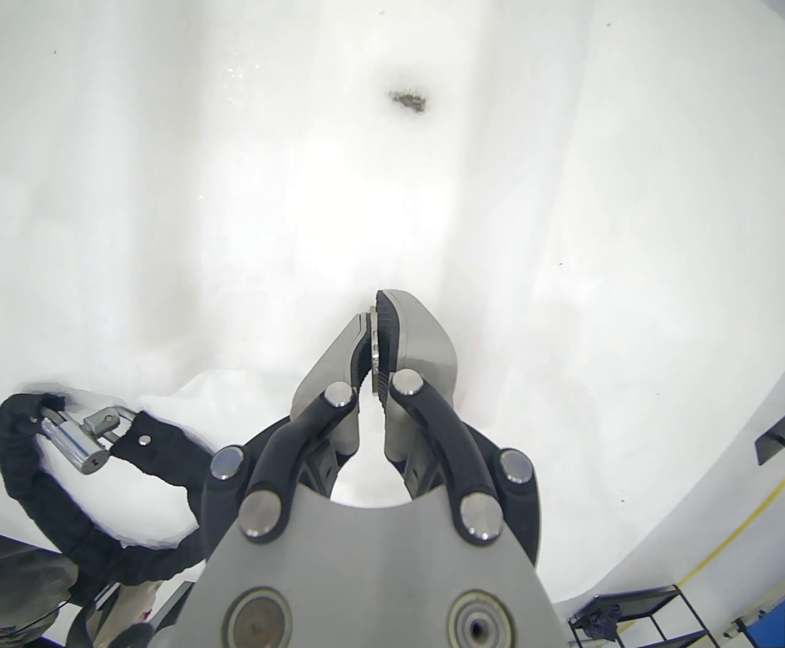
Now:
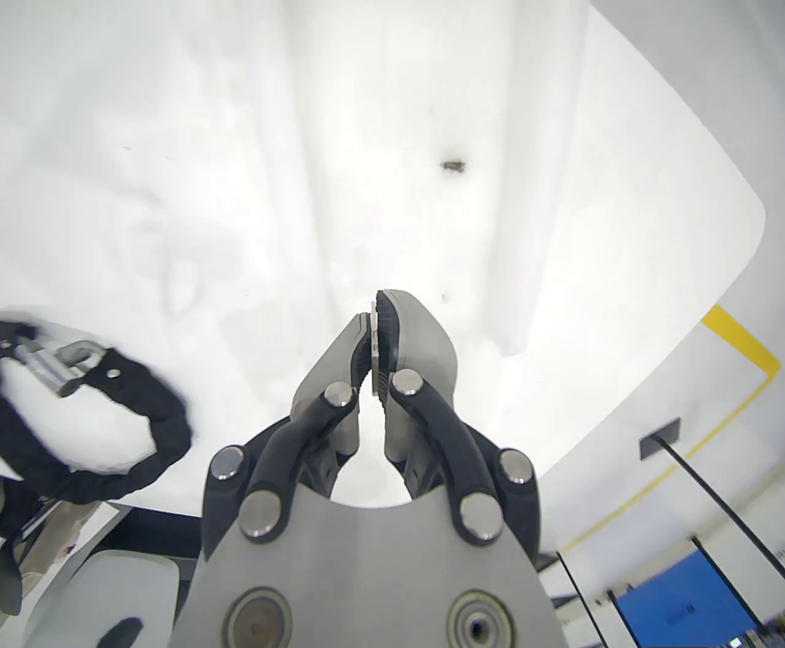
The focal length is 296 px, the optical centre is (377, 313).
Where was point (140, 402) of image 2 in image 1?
[175, 471]
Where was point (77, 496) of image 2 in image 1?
[128, 576]
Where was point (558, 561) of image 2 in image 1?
[677, 595]
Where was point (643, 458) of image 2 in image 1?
[761, 462]
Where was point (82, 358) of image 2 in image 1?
[110, 427]
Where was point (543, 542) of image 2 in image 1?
[657, 576]
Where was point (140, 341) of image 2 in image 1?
[169, 400]
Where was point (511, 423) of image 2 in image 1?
[624, 451]
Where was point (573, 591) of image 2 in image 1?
[699, 628]
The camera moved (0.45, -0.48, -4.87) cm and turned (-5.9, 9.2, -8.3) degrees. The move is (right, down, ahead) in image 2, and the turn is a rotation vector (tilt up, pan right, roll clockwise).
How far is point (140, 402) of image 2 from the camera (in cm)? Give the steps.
Same point in image 1: (175, 471)
Lens distortion: small
Without the rotation = (175, 471) rotated by (5.9, -9.2, 8.3) degrees = (87, 416)
Disparity in x = 87 - 140 = -53 px
Pixels from centre = 87 - 377 = -290 px
Depth = (focal length * move right - pixels from centre * move ahead) / disparity = (296 * 0.45 - (-290) * (-4.87)) / (-53) = (133.2 - 1412.3) / (-53) = -1279.1 / (-53) = 24.1 cm
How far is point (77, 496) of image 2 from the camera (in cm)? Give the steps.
Same point in image 1: (128, 576)
Lens distortion: too large to triangulate
Estimated depth ~ 28.4 cm
